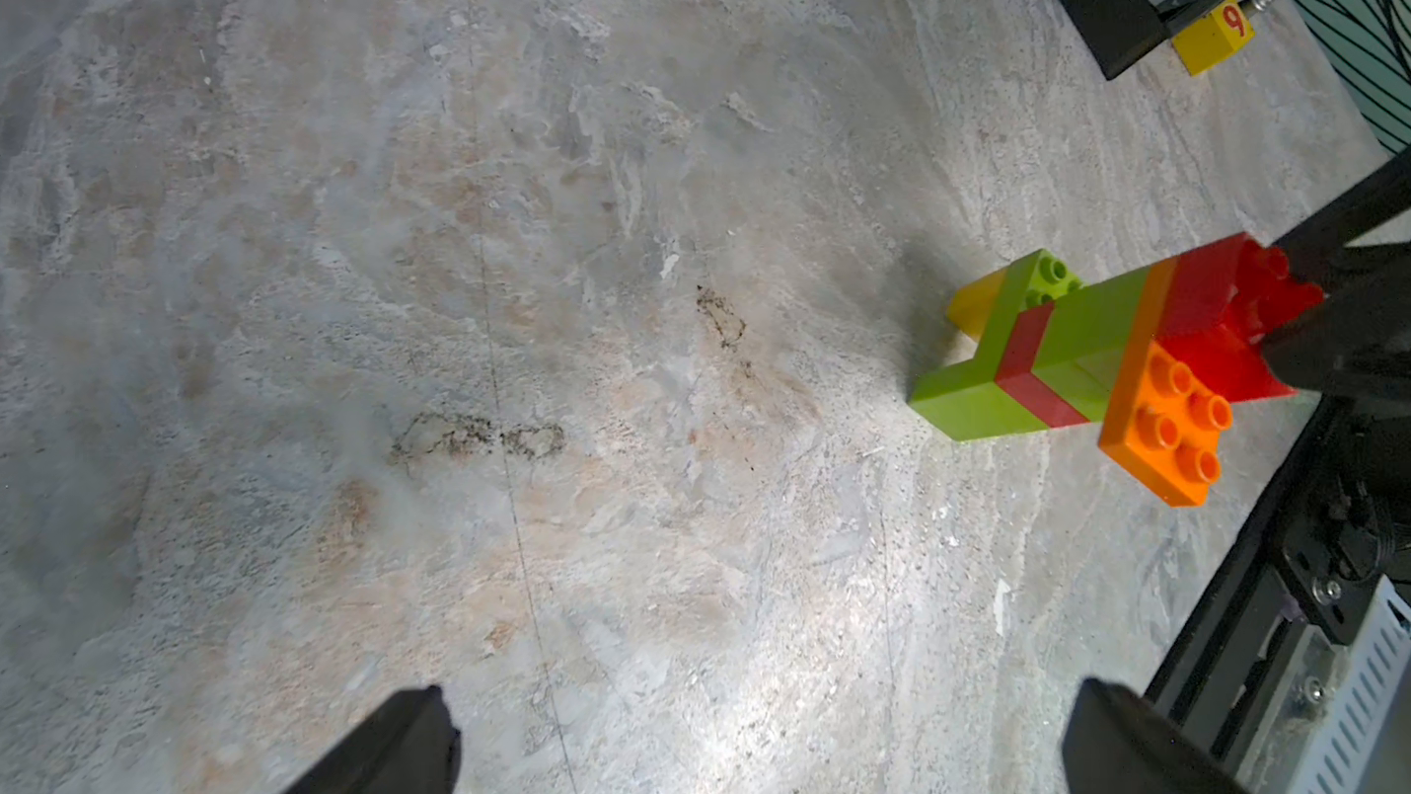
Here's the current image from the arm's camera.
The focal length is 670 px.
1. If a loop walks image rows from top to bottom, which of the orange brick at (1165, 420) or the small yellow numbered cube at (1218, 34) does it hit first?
The small yellow numbered cube.
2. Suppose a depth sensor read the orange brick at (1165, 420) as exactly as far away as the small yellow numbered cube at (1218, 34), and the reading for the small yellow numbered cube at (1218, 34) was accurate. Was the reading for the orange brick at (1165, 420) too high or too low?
Too high.
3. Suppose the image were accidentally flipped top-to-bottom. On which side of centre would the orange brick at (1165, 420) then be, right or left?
Right.
